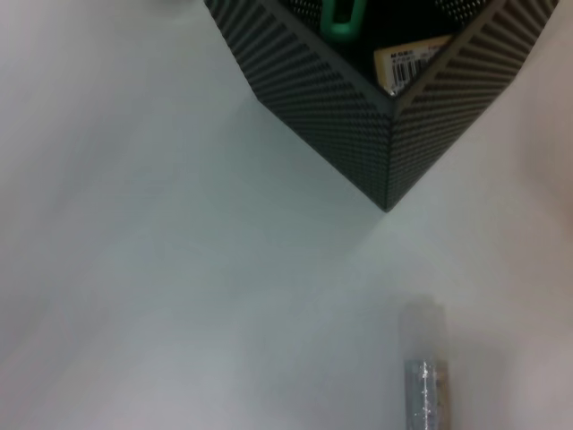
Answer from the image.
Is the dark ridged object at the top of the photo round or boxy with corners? Boxy with corners
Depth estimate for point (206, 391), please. 20 cm
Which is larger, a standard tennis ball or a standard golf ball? A tennis ball
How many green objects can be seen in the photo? One
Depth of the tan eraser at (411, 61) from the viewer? 20 cm
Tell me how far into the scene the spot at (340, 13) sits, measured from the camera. 21 cm
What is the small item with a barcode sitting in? A dark ridged container
